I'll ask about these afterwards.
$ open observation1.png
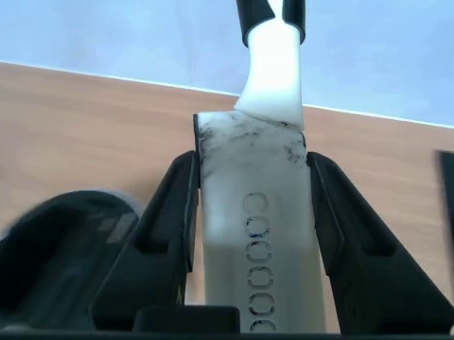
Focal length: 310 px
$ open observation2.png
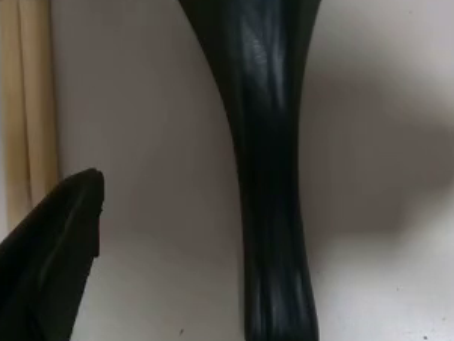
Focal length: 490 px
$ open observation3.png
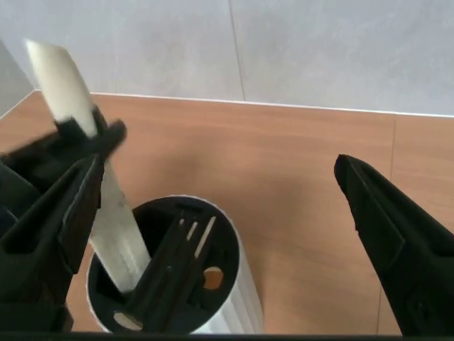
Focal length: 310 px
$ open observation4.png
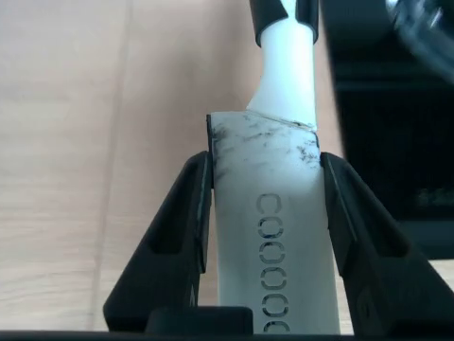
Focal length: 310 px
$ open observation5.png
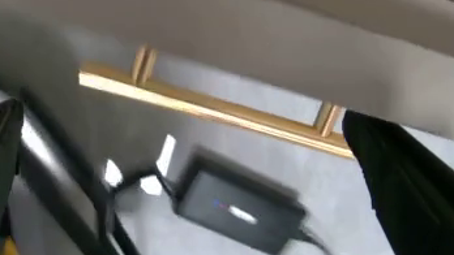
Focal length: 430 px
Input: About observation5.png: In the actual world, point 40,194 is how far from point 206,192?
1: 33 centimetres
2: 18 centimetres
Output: 1
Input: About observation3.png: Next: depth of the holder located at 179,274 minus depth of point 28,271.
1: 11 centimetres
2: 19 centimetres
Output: 2
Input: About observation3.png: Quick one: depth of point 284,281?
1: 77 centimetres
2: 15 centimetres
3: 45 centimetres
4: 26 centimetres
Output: 3
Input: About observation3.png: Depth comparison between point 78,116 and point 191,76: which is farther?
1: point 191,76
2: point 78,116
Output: 1
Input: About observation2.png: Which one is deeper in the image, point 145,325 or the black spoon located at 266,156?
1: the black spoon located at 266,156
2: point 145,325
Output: 2
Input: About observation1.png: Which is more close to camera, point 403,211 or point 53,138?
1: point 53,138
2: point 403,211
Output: 2
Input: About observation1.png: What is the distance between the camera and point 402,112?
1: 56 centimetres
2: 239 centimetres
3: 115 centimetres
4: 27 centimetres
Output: 1
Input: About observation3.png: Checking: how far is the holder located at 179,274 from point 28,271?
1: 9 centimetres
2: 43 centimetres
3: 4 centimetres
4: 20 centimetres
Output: 4
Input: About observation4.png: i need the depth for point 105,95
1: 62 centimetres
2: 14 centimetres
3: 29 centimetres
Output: 3
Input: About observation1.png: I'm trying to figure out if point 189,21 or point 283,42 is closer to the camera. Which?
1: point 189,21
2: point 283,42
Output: 2
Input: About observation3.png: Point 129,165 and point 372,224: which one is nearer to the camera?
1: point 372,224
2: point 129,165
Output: 1
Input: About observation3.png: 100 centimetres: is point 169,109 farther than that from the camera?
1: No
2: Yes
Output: 1
